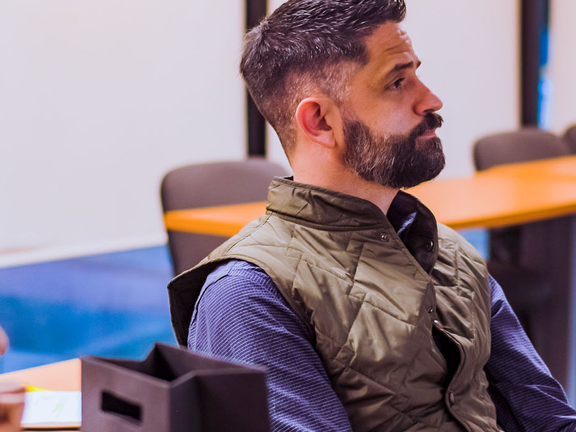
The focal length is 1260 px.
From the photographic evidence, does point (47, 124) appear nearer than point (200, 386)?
No

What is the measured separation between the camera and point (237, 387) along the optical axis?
1.06 metres

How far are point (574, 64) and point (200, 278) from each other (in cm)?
588

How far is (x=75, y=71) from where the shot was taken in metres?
5.42

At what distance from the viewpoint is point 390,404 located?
161 centimetres

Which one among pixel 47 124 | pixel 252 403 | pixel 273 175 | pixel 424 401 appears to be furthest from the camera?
pixel 47 124

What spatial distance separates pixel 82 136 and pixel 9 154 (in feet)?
1.28

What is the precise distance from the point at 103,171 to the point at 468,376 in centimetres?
404

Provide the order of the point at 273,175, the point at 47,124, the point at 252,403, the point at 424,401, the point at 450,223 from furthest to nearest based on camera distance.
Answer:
the point at 47,124
the point at 273,175
the point at 450,223
the point at 424,401
the point at 252,403

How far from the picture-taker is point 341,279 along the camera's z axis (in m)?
1.64

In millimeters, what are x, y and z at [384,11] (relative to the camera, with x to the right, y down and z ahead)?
(137, -289, 1788)

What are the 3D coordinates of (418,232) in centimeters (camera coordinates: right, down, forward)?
(18, 2, 178)

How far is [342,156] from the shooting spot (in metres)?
1.76

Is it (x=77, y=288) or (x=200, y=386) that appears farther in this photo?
(x=77, y=288)

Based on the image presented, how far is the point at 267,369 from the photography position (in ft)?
5.00

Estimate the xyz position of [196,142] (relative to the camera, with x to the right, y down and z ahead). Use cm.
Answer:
(-42, -34, 594)

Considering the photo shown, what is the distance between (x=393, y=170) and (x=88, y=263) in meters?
4.04

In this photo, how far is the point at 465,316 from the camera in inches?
68.4

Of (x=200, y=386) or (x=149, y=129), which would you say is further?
(x=149, y=129)

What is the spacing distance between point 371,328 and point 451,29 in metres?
5.61

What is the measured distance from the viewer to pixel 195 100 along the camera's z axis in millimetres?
5907

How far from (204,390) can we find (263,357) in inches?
18.0

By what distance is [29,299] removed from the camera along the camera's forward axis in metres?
5.45
